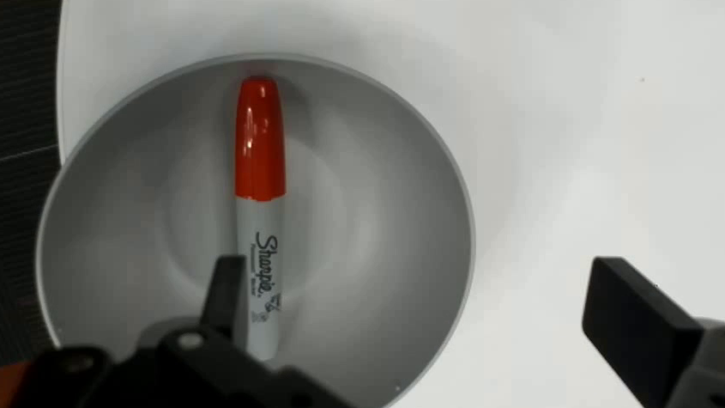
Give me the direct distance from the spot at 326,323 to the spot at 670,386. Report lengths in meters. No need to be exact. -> 0.20 meters.
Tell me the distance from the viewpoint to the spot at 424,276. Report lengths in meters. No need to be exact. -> 0.29 meters.
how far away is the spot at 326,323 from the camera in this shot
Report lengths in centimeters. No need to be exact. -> 31 centimeters.
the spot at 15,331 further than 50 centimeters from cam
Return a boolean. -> True
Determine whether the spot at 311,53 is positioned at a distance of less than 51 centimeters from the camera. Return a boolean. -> True
